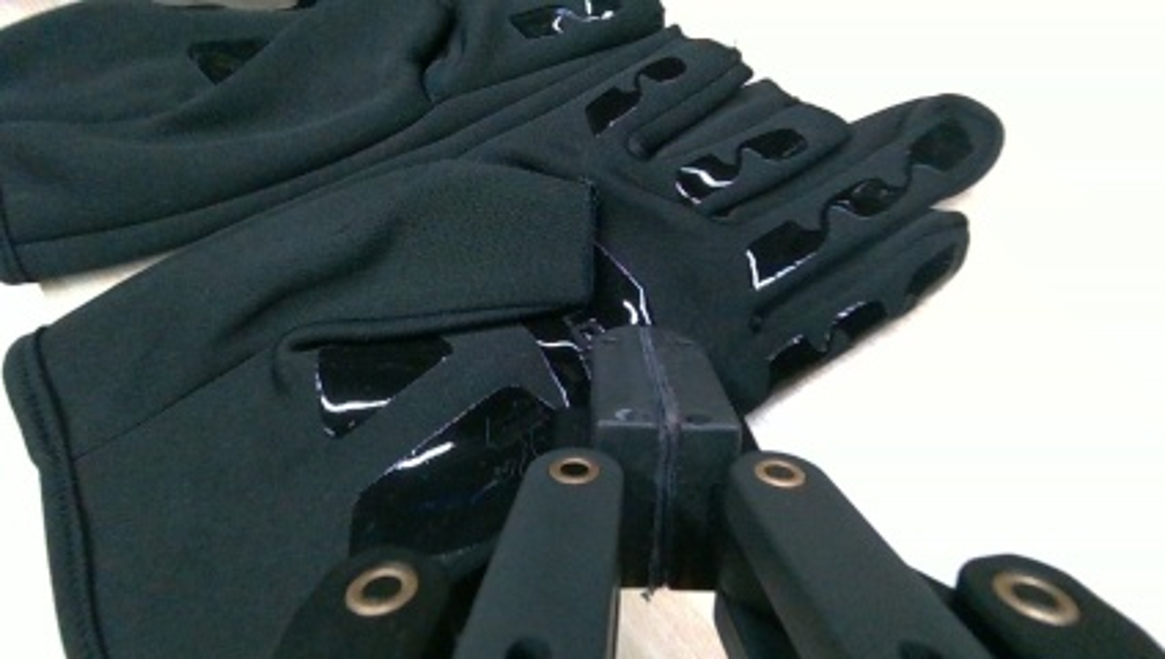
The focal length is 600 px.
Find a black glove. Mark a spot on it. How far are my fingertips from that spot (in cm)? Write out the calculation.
Where the fingertips would meet: at (628, 375), depth: about 11.2 cm
Black glove: at (223, 432), depth: about 12.4 cm
Ahead = object depth - fingertip depth = 12.4 - 11.2 = 1.2 cm
Right of the fingertips: about -8.3 cm
Down from the fingertips: about 1.3 cm
Straight-line distance = sqrt(ahead^2 + right^2 + down^2) = sqrt(1.2^2 + (-8.3)^2 + 1.3^2) = 8.5 cm
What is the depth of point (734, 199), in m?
0.146
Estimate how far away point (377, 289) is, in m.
0.137
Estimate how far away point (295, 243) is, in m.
0.138
